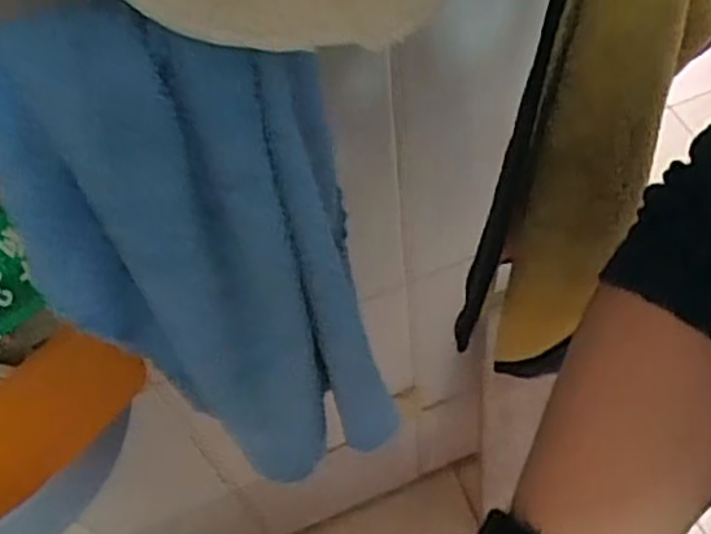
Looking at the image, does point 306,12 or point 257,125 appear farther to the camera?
point 257,125

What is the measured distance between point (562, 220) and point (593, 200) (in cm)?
2.0

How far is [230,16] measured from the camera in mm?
255

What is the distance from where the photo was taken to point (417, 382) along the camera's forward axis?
3.135ft

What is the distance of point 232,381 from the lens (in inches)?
16.06

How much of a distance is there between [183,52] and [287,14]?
3.6 cm

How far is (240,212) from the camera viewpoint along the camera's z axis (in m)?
0.320

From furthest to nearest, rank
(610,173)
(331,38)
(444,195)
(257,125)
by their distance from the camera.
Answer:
1. (444,195)
2. (610,173)
3. (257,125)
4. (331,38)

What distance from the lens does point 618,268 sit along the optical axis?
13.07 inches

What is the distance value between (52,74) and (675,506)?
0.895ft

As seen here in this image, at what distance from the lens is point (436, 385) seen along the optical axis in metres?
0.973

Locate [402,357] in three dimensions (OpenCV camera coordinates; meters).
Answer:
(0.053, 0.102, 0.894)

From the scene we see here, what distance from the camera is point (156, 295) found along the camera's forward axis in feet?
1.107

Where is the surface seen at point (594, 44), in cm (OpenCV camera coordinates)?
(10.0, -9.3, 32.8)

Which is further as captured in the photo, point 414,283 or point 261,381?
point 414,283

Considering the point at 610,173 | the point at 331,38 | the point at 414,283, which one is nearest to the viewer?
the point at 331,38

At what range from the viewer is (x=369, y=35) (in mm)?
267

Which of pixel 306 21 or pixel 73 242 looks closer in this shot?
pixel 306 21

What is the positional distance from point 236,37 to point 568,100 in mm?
169

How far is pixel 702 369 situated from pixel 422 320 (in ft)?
1.756

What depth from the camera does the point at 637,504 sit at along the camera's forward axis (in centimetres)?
30.1

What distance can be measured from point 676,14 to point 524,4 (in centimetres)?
14.9

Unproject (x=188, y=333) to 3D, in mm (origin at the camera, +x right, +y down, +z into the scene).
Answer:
(-76, 30, 364)
